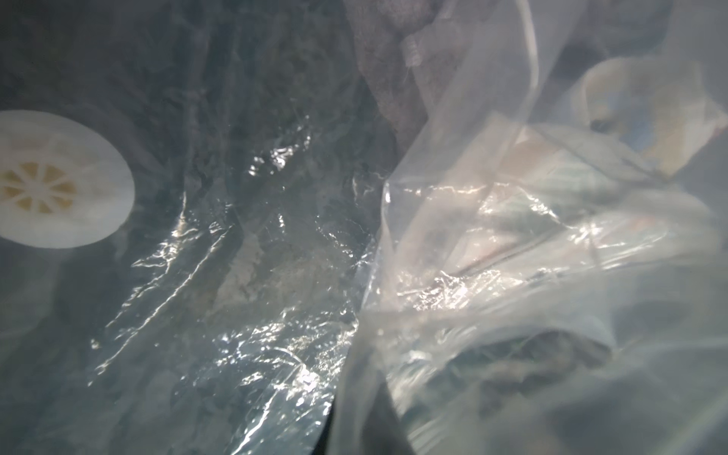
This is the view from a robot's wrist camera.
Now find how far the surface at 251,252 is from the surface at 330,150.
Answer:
7.6cm.
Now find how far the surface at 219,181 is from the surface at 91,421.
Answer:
13.9cm.
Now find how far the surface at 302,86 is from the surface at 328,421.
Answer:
14.3cm.
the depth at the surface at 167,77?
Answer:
11.3cm.
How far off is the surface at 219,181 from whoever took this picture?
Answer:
13.5cm.
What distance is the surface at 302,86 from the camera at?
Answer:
14.2cm.
